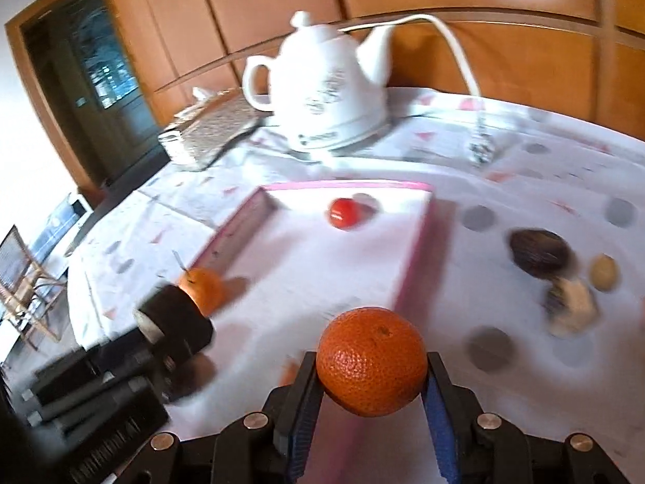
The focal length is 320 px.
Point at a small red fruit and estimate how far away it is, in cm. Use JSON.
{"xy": [345, 213], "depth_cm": 26.3}
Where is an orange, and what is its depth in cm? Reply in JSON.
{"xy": [371, 363], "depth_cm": 9.8}
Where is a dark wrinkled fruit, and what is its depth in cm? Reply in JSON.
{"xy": [540, 253], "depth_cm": 18.9}
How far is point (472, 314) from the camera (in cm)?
19.7
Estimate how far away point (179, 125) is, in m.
0.443
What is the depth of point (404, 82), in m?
0.426
